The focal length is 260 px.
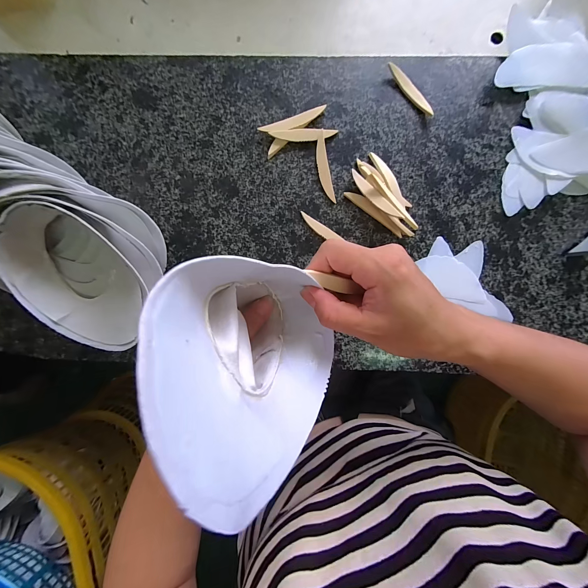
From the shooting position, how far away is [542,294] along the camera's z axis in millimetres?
308

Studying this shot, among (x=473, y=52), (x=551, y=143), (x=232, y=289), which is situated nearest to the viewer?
(x=232, y=289)

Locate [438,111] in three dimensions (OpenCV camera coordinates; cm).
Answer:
(17.5, -22.1, 31.3)

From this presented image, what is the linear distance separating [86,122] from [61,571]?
816 mm

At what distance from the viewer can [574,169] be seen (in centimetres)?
29.5

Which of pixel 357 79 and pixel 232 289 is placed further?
pixel 357 79

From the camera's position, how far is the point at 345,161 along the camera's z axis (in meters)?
0.32

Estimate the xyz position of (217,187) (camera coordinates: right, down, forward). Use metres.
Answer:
(-0.095, -0.132, 0.321)

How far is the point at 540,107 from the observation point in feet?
0.98

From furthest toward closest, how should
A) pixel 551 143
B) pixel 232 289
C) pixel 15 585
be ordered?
pixel 15 585 → pixel 551 143 → pixel 232 289

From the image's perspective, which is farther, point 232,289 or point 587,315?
point 587,315

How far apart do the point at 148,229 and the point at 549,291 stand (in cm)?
46.2

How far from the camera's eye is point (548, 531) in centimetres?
18.2

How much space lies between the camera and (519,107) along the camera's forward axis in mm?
309

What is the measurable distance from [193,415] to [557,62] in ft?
1.70

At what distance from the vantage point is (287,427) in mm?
160

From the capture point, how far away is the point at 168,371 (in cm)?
9.2

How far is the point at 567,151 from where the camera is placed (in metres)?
0.30

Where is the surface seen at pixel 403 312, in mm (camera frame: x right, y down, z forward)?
(71, 12, 168)

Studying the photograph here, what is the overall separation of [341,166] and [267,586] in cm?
40.8

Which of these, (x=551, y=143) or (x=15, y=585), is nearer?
(x=551, y=143)

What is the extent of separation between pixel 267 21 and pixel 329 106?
0.490 ft

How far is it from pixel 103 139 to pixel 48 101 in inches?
3.32
